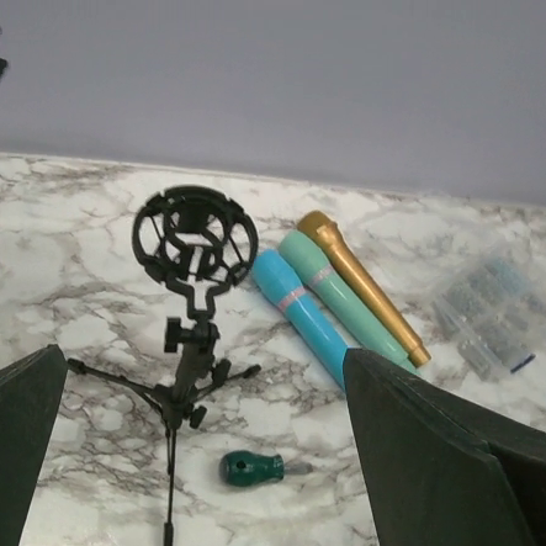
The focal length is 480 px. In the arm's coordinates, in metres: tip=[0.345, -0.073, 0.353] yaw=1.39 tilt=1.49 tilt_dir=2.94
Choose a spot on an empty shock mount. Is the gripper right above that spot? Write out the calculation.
Empty shock mount: pixel (194, 240)
Spot straight below the gripper: (124, 539)
Gap right in the image: about 0.017 m
Gap up in the image: about 0.180 m
Image right, in the arm's axes = (cos(yaw), sin(yaw)) = (cos(1.39), sin(1.39)) = (0.180, 0.984)
Image up, in the arm's axes = (-sin(yaw), cos(yaw)) = (-0.984, 0.180)
Move = gap right * image right + gap up * image up = 0.017 * (0.180, 0.984) + 0.180 * (-0.984, 0.180) = (-0.174, 0.049) m
Goal = tip + move = (0.345, -0.073) + (-0.174, 0.049) = (0.171, -0.024) m
Length of the move = sqrt((-0.174)^2 + 0.049^2) = 0.181 m
Lined up (within 0.02 m)? 0.181 >= 0.02, so no
